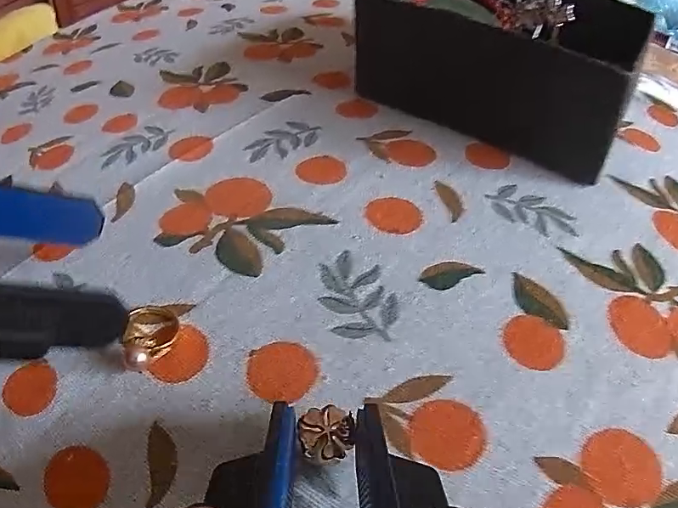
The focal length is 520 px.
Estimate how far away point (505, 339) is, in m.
0.155
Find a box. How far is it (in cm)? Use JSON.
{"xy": [551, 104], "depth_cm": 19.0}
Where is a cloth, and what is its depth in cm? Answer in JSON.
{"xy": [344, 253], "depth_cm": 18.0}
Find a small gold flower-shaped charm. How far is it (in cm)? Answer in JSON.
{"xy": [325, 430], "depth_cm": 12.7}
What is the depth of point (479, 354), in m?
0.151
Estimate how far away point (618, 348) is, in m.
0.151
